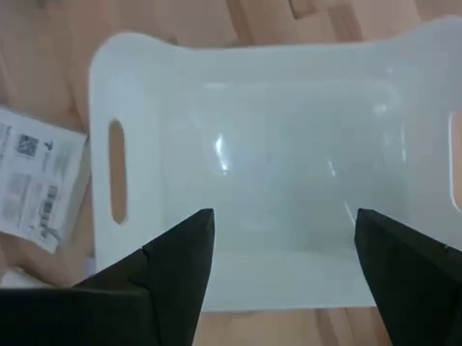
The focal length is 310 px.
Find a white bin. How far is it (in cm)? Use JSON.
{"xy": [291, 144], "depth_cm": 23.1}
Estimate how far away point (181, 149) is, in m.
0.232
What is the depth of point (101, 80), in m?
0.156
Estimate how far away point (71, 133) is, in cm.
22.2
